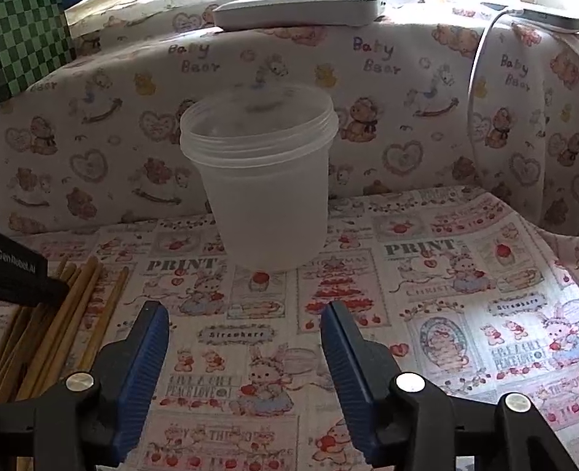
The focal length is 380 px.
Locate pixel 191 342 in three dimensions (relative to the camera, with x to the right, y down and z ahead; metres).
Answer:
(-0.056, 0.063, 0.210)

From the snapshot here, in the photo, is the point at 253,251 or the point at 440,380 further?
the point at 253,251

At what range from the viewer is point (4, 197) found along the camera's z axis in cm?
28.9

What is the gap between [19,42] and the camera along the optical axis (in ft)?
0.72

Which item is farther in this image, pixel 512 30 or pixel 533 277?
pixel 512 30

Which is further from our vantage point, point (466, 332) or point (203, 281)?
point (203, 281)

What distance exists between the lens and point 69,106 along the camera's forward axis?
249 millimetres

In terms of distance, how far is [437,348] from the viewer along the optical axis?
0.19m

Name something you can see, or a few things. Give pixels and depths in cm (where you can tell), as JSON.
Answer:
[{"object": "printed cloth", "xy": [461, 351], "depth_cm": 18.6}, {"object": "clear cup", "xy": [263, 191]}]

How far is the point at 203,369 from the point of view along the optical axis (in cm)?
19.4

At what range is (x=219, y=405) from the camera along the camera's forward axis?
174 mm

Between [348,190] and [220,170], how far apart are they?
148 mm

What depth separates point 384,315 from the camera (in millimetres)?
215

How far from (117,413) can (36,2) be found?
0.35m

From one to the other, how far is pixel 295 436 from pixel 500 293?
15.4 centimetres

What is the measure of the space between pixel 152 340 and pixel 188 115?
167 mm

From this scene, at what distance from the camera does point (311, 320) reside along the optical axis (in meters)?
0.22

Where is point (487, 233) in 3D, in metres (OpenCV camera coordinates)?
(0.151, 0.001, 0.260)
